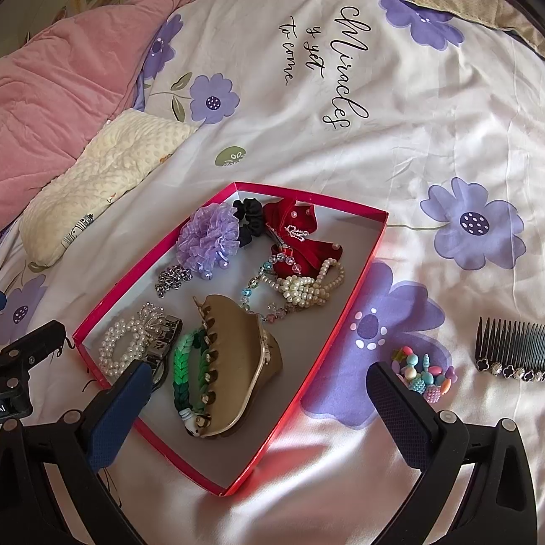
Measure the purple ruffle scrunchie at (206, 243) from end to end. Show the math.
Actual size ≈ 7.5 cm
Opposite edges: (191, 270), (230, 205)
Size in the image = √((230 − 191)² + (270 − 205)²) = 76 px
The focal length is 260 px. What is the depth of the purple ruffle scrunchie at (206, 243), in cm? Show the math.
Depth = focal length × actual size ÷ size in the image = 260 × 7.5 ÷ 76 = 25.7 cm
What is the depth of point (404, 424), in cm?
6.8
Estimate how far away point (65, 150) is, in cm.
42.4
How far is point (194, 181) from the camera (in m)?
0.397
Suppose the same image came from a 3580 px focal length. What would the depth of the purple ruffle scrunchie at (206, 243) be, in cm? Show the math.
Depth = focal length × actual size ÷ size in the image = 3580 × 7.5 ÷ 76 = 353.3 cm
